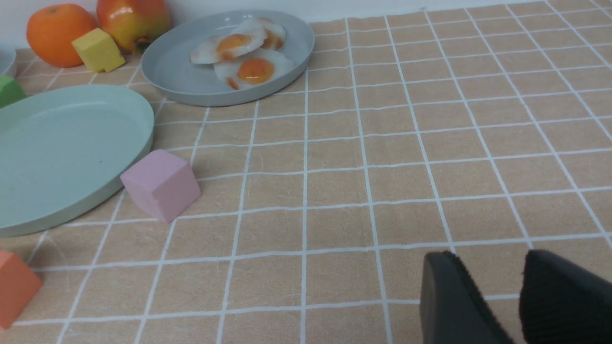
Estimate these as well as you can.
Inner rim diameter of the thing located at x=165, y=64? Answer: 17.6 cm
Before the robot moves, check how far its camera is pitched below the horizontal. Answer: 42 degrees
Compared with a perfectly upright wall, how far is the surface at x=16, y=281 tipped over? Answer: 0 degrees
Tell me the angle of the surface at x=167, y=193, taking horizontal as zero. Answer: 89 degrees
